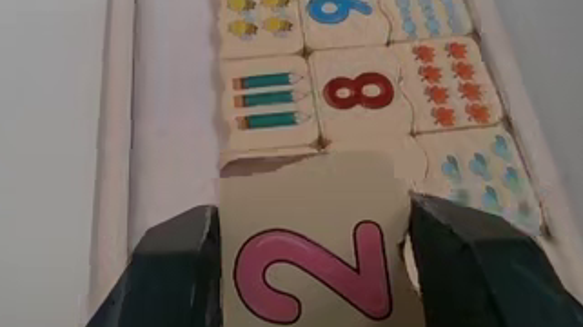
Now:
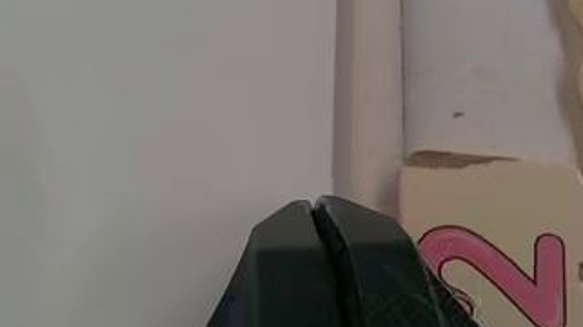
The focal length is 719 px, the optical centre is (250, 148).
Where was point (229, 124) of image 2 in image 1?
[41, 149]
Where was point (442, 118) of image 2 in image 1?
[153, 134]
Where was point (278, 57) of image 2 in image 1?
[69, 113]
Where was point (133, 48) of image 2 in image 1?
out of view
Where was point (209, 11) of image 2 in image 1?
[31, 94]
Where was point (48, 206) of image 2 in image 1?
out of view
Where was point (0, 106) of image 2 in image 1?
out of view
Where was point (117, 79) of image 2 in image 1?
out of view
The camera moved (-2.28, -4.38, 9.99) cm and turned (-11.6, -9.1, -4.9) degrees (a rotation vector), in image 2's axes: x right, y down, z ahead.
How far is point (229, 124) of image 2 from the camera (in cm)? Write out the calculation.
Same point in image 1: (41, 149)
Lens distortion: small
With the camera's turn undone = (41, 149) rotated by (11.6, 9.1, 4.9) degrees = (164, -9)
Parallax in y = -9 - 124 = -133 px
Pixels from centre = -9 - 148 = -157 px
Depth = (focal length * move down - pixels from centre * move ahead) / parallax = (719 * (-4.38) - (-157) * 9.99) / (-133) = (-3149.22 - (-1568.43)) / (-133) = -1580.79 / (-133) = 11.9 cm
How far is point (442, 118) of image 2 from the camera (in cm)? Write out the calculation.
Same point in image 1: (153, 134)
Lens distortion: small
With the camera's turn undone = (153, 134) rotated by (11.6, 9.1, 4.9) degrees = (275, -17)
Parallax in x = 275 - 442 = -167 px
Pixels from centre = 275 - 250 = 25 px
Depth = (focal length * move right - pixels from centre * move ahead) / parallax = (719 * (-2.28) - 25 * 9.99) / (-167) = (-1639.32 - 249.75) / (-167) = -1889.07 / (-167) = 11.3 cm
